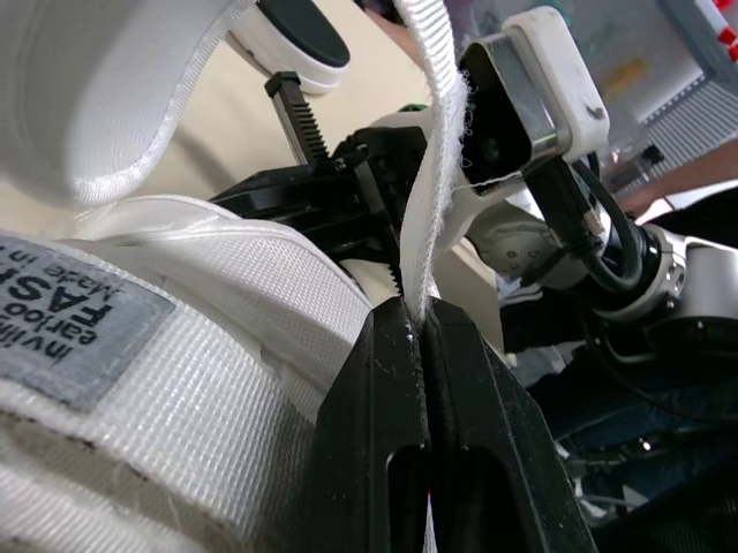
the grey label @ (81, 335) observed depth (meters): 0.057
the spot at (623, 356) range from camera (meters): 0.318
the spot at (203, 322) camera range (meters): 0.071
